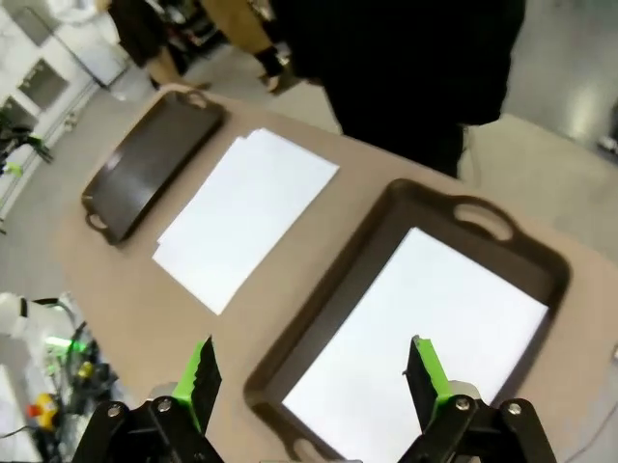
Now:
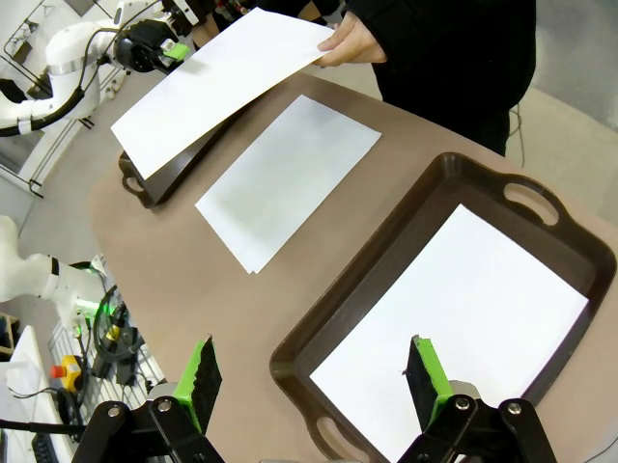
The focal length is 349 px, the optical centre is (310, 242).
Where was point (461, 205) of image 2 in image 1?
[415, 228]
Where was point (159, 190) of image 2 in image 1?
[122, 226]
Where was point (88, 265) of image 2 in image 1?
[55, 302]
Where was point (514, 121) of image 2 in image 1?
[465, 139]
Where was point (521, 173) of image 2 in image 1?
[472, 193]
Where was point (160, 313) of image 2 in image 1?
[131, 348]
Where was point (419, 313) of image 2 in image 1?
[382, 334]
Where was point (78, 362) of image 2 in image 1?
[53, 400]
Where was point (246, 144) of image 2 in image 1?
[206, 178]
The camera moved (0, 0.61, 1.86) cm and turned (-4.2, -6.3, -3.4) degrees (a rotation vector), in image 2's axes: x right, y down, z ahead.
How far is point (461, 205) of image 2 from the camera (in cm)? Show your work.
Same point in image 1: (415, 228)
Lens distortion: too large to triangulate
Depth ≈ 43.1 cm
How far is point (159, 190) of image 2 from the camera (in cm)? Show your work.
Same point in image 1: (122, 226)
Lens distortion: too large to triangulate
Depth ≈ 70.8 cm
